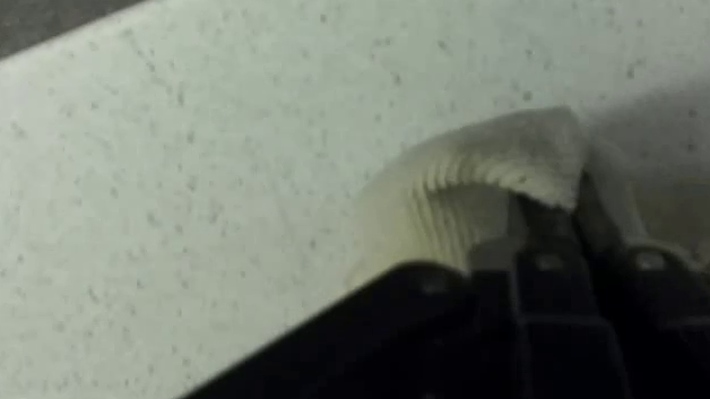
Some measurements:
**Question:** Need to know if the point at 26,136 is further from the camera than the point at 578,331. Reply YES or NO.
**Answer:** YES

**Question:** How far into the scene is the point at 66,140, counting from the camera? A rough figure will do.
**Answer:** Judging by eye, the point at 66,140 is 26 centimetres from the camera.

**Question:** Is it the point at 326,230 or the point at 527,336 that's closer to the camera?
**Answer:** Between the point at 326,230 and the point at 527,336, the one more in the foreground is the point at 527,336.

